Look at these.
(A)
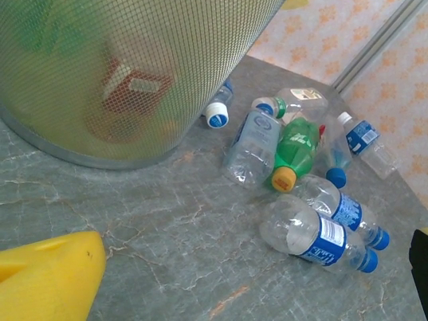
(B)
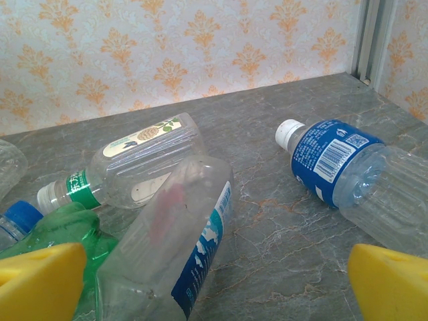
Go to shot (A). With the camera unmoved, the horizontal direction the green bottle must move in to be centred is left.
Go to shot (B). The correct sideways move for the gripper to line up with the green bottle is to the left.
